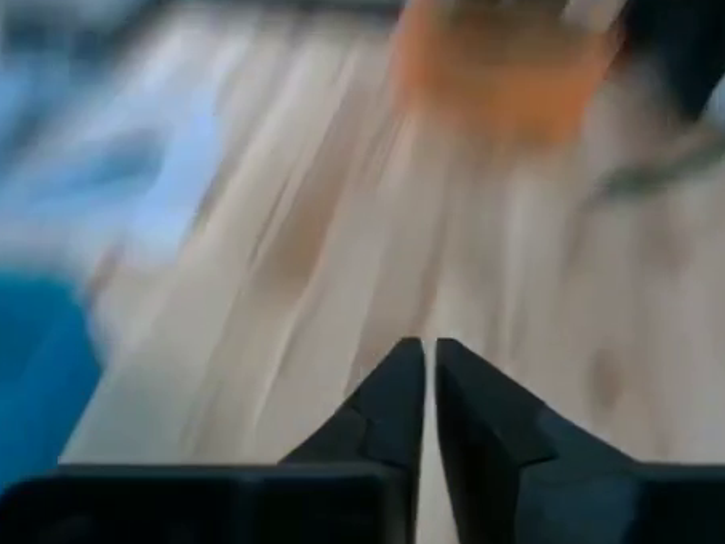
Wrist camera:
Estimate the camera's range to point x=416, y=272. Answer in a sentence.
Point x=416, y=272 appears at a camera distance of 34.8 centimeters.
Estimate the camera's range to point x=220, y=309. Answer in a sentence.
Point x=220, y=309 appears at a camera distance of 33.3 centimeters.
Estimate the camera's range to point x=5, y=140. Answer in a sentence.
Point x=5, y=140 appears at a camera distance of 42.2 centimeters.
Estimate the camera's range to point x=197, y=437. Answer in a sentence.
Point x=197, y=437 appears at a camera distance of 28.5 centimeters.
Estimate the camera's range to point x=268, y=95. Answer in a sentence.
Point x=268, y=95 appears at a camera distance of 46.1 centimeters.
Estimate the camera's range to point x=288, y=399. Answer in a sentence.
Point x=288, y=399 appears at a camera distance of 29.8 centimeters.
